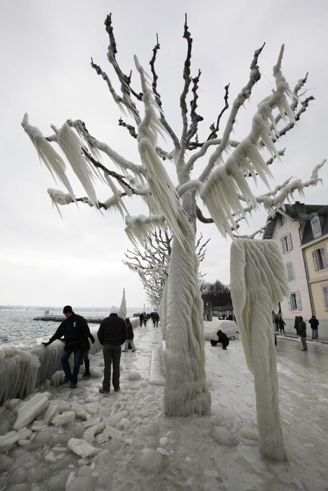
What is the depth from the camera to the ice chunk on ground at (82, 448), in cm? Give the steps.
Edges: (69, 440), (93, 455)
Actual size across the line of sight ≈ 33.2 cm
Size in pixels = √((93 − 69)² + (455 − 440)²) = 28 px
Focal length ≈ 230 px
Depth = focal length × actual size ÷ size in pixels = 230 × 33.2 ÷ 28 = 272.7 cm
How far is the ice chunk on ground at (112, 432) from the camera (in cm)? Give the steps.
Edges: (104, 428), (121, 436)
Actual size across the line of sight ≈ 24.2 cm
Size in pixels = √((121 − 104)² + (436 − 428)²) = 19 px
Depth = focal length × actual size ÷ size in pixels = 230 × 24.2 ÷ 19 = 292.9 cm
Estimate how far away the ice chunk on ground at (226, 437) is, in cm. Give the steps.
Edges: (210, 432), (239, 442)
Actual size across the line of sight ≈ 37.9 cm
Size in pixels = √((239 − 210)² + (442 − 432)²) = 31 px
Depth = focal length × actual size ÷ size in pixels = 230 × 37.9 ÷ 31 = 281.2 cm
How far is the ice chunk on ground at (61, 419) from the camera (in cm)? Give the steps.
Edges: (52, 424), (74, 413)
Actual size across the line of sight ≈ 35.2 cm
Size in pixels = √((74 − 52)² + (424 − 413)²) = 25 px
Depth = focal length × actual size ÷ size in pixels = 230 × 35.2 ÷ 25 = 323.8 cm
